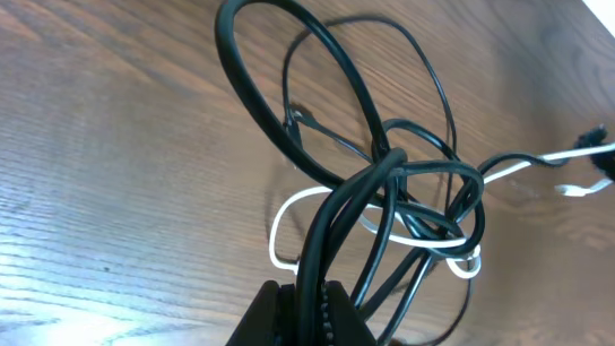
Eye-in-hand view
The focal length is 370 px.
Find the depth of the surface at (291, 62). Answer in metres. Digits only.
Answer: 0.327
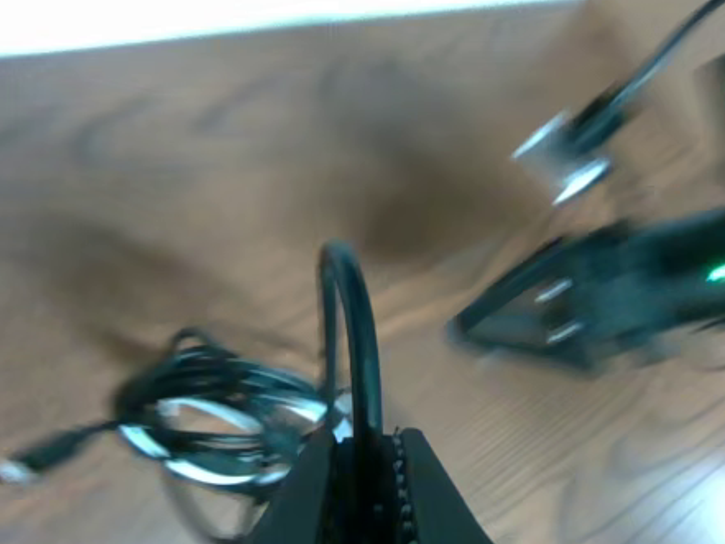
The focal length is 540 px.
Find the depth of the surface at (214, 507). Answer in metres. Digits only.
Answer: 0.361
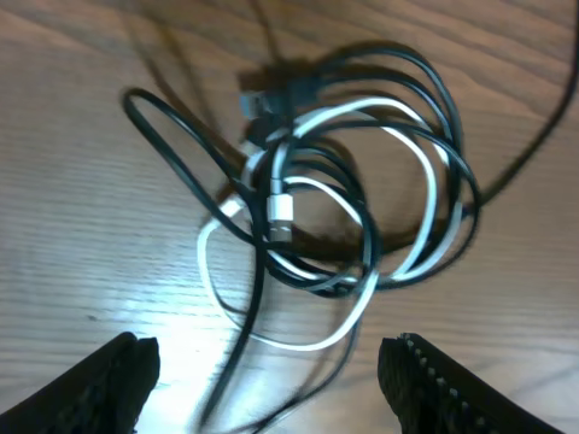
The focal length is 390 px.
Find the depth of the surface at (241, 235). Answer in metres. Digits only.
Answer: 0.222
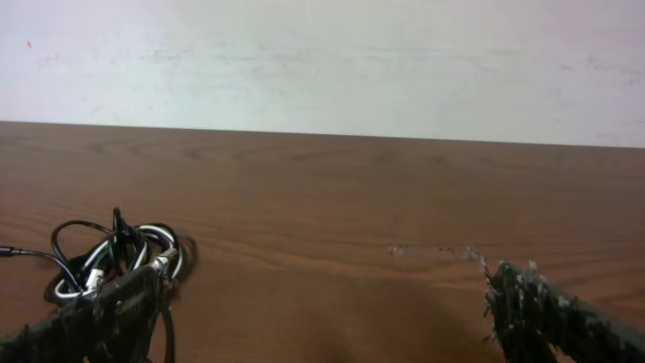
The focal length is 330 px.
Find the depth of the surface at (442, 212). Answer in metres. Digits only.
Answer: 0.406
